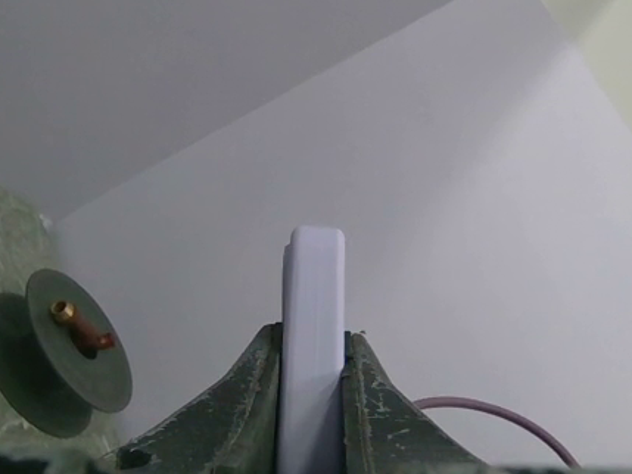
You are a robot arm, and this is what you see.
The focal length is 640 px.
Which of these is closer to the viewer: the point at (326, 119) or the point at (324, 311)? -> point at (324, 311)
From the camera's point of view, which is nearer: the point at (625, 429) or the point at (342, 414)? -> point at (342, 414)
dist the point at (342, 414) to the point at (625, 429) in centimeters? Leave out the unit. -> 87.0
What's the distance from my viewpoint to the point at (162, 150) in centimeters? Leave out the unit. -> 105.0
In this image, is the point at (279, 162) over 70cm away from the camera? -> yes
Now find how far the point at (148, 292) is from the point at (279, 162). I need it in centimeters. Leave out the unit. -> 29.0
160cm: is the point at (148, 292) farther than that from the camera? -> no
